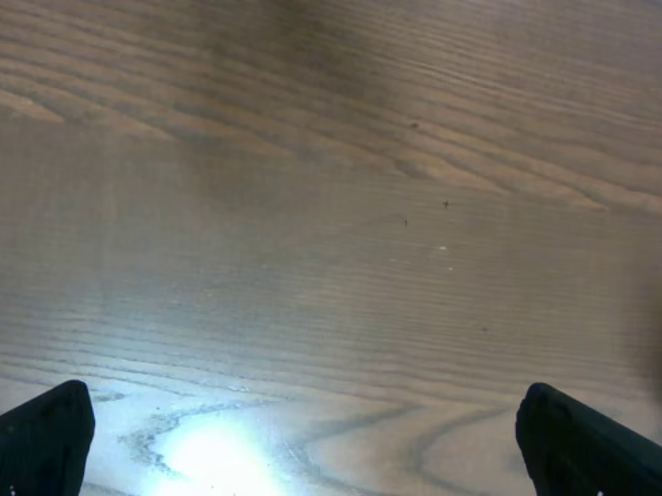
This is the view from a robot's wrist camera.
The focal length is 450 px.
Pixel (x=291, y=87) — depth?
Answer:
That's 0.336 metres.
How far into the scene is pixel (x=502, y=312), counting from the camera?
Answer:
Pixel (x=502, y=312) sits about 0.383 metres away.
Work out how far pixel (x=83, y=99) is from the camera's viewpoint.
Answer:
Depth: 0.296 metres.
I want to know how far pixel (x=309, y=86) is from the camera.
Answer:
0.340 metres.
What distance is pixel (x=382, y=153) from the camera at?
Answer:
It's roughly 0.355 metres from the lens.
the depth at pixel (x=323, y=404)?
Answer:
0.340 metres from the camera.
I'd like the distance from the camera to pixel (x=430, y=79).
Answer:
It's roughly 0.367 metres from the lens.
